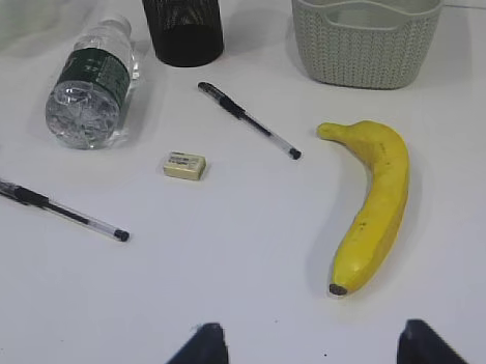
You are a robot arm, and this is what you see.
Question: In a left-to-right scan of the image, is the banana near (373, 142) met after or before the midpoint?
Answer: After.

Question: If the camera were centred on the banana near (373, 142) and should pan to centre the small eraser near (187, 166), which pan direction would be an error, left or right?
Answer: Right.

